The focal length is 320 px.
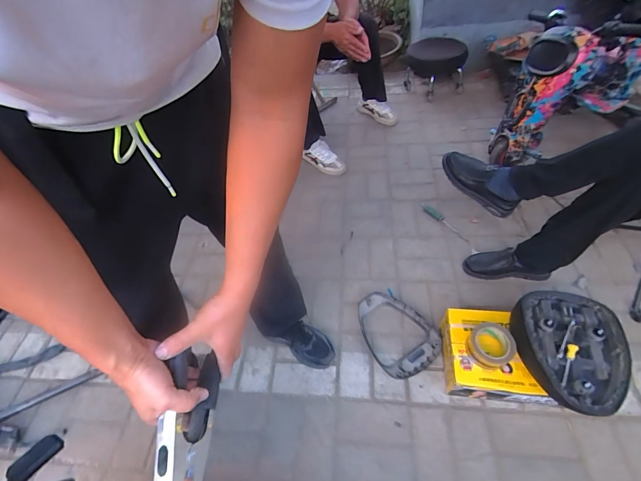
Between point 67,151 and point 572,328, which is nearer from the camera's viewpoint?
point 67,151

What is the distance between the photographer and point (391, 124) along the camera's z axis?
1.664 m

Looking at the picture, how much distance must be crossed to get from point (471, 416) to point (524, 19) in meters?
2.000

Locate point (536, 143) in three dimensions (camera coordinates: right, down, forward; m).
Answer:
(0.826, -0.371, 1.243)

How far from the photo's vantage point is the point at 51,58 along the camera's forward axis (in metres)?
0.207

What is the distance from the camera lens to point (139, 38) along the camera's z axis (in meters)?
0.228

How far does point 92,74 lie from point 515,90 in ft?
4.679

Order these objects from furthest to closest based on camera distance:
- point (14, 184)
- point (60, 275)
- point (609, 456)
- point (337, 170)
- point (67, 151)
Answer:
point (337, 170) → point (609, 456) → point (67, 151) → point (60, 275) → point (14, 184)

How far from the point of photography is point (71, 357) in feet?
3.389

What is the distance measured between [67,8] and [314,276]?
1.021 m

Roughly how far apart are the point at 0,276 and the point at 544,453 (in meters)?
1.081

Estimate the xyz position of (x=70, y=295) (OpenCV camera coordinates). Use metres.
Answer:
(-0.248, 0.054, 0.321)

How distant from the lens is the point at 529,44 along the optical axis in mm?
1656

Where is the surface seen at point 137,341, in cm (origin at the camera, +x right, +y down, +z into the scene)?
(-21.5, 11.8, 38.2)

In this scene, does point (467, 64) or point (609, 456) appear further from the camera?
point (467, 64)

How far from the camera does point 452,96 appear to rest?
174.2 cm

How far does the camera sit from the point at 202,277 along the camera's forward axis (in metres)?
1.184

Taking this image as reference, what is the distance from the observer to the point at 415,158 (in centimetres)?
149.3

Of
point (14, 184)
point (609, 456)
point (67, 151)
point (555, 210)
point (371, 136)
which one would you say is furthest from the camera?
point (371, 136)

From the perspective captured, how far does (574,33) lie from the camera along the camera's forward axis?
1.083 metres

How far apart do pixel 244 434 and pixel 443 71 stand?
1948 mm

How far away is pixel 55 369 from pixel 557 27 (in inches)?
79.15

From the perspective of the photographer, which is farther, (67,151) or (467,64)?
(467,64)
